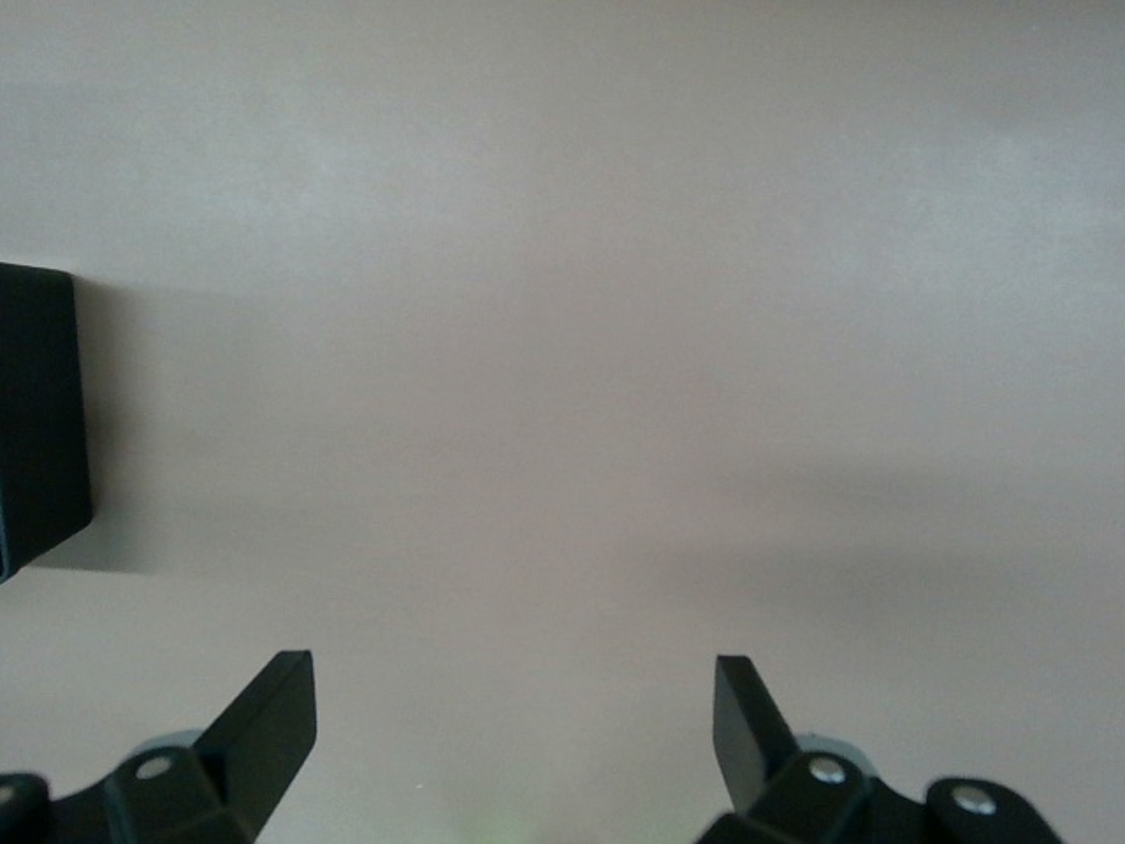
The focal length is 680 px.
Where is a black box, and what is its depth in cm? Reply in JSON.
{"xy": [44, 473], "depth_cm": 52.4}
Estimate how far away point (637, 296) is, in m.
0.546
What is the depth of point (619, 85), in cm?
51.5
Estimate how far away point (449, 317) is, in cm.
55.2
